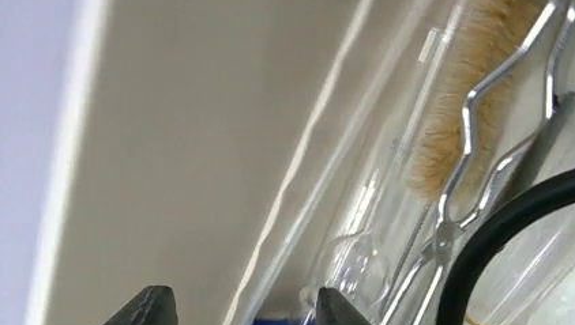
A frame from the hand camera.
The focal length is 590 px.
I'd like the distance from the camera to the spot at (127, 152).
approx. 7.4 inches
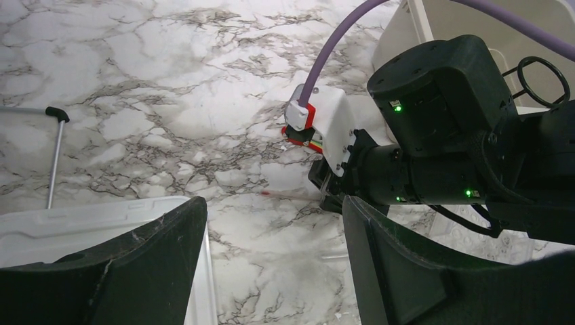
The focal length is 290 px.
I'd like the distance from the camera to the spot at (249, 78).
approx. 16.9 inches
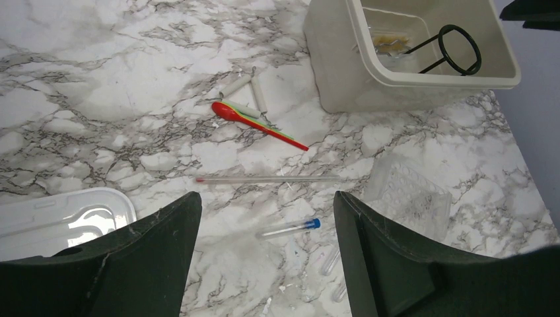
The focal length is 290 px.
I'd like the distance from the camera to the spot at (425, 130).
approx. 20.7 inches
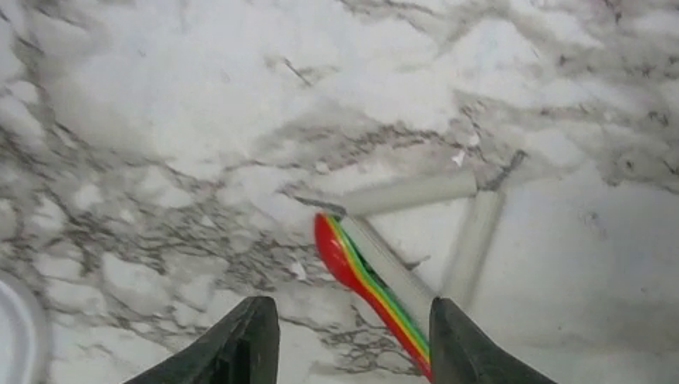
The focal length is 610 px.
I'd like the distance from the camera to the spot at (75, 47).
approx. 12.0 inches
